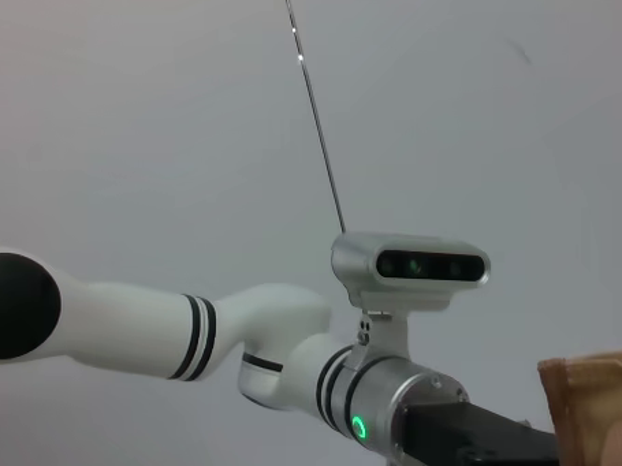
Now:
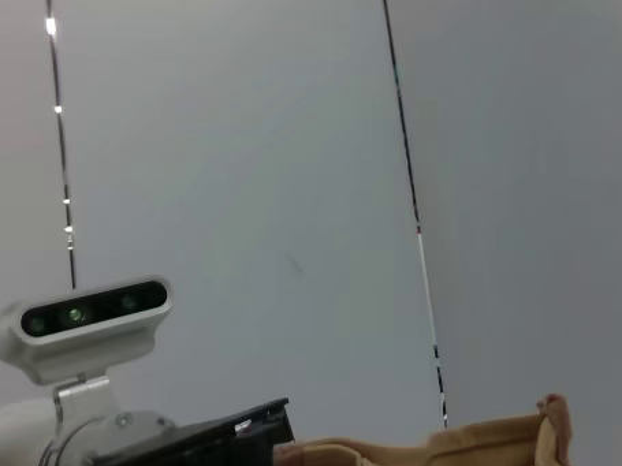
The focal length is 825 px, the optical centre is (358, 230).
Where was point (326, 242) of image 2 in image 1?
[552, 21]
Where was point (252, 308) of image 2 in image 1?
[483, 102]
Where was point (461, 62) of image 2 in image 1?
out of view
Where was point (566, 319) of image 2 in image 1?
out of view
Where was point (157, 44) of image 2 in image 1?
out of view
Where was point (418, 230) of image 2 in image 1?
out of view
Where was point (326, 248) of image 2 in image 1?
[553, 27]
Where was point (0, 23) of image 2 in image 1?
out of view
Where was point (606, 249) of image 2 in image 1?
out of view
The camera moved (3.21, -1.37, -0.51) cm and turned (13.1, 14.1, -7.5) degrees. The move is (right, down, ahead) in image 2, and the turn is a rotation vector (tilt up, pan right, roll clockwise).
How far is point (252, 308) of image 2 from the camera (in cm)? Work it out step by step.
Match in image 1: (483, 102)
Lens distortion: small
Corrected for the turn = (483, 102) rotated by (-13.1, -14.1, 7.5) degrees = (281, 296)
Parallax in x = 281 - 252 = 29 px
Pixels from centre = 281 - 358 = -77 px
Depth = (focal length * move right - pixels from centre * move ahead) / parallax = (825 * 3.21 - (-77) * (-0.51)) / 29 = (2648.25 - 39.27) / 29 = 2608.98 / 29 = 90.0 cm
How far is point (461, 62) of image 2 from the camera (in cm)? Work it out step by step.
Match in image 1: out of view, so can't triangulate
Estimated depth ≈ 92.1 cm
